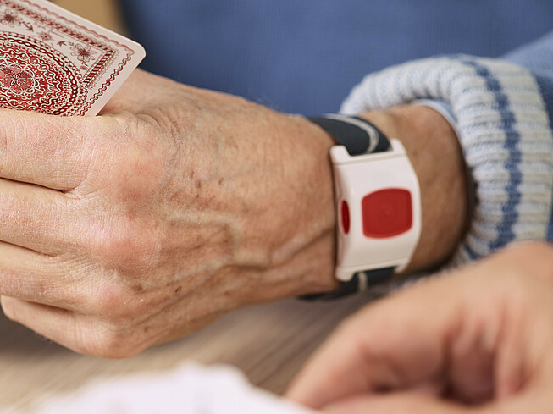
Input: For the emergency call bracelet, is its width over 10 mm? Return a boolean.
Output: True
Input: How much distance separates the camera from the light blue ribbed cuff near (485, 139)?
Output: 352 mm
